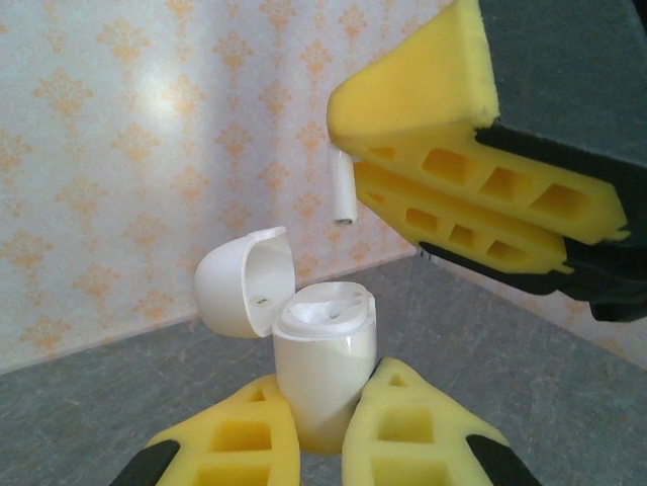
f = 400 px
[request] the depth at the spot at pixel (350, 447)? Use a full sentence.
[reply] Looking through the camera, the spot at pixel (350, 447) is about 0.058 m away.
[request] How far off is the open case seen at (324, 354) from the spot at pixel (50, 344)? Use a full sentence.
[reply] The estimated distance from the open case seen at (324, 354) to the spot at pixel (50, 344) is 0.622 m.
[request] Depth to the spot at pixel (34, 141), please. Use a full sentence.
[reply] The distance between the lens and the spot at pixel (34, 141) is 0.464 m.
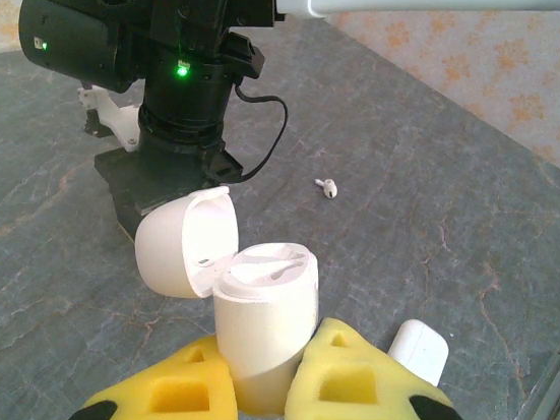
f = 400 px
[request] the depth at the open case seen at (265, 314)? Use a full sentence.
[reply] Looking through the camera, the open case seen at (265, 314) is about 0.072 m away.
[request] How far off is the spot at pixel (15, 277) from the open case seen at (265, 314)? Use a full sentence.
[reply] The estimated distance from the spot at pixel (15, 277) to the open case seen at (265, 314) is 0.330 m.
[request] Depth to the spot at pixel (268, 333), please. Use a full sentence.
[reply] The distance between the lens and the spot at pixel (268, 333) is 0.072 m.
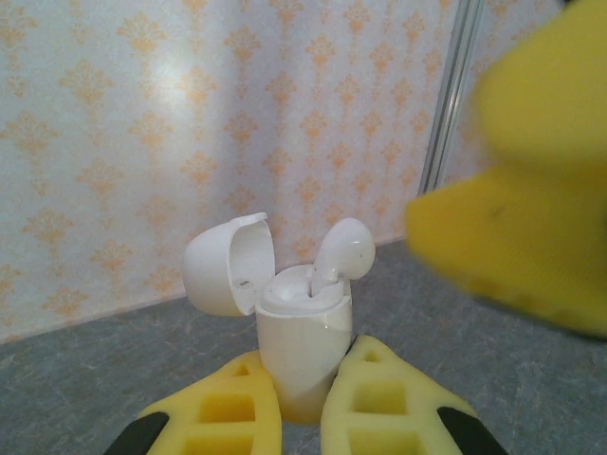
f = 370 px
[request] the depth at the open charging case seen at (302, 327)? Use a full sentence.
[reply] Looking through the camera, the open charging case seen at (302, 327) is about 0.076 m away.
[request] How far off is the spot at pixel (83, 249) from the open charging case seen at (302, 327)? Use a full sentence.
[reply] The estimated distance from the spot at pixel (83, 249) to the open charging case seen at (302, 327) is 0.567 m.
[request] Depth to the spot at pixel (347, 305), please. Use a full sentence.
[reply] The distance between the lens and the spot at pixel (347, 305) is 0.081 m.
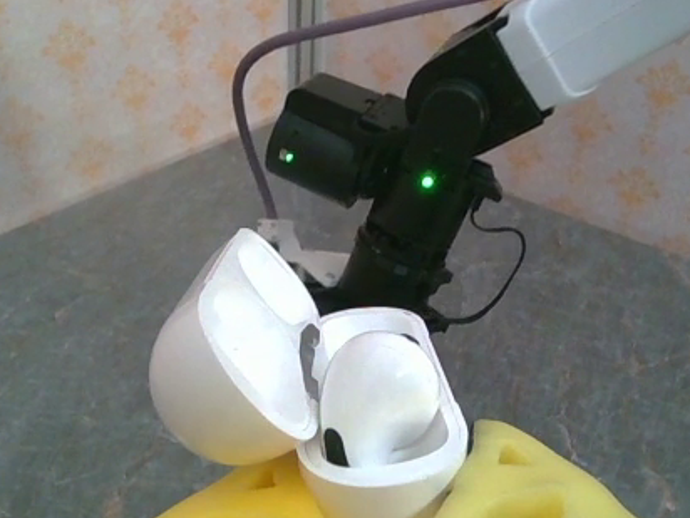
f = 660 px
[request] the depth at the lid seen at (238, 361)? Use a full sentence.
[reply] Looking through the camera, the lid seen at (238, 361) is about 0.076 m away.
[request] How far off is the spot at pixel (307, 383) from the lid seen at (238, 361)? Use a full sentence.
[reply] The estimated distance from the spot at pixel (307, 383) to the lid seen at (238, 361) is 0.013 m.
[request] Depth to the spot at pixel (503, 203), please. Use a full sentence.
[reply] The distance between the lens and the spot at pixel (503, 203) is 0.770 m.
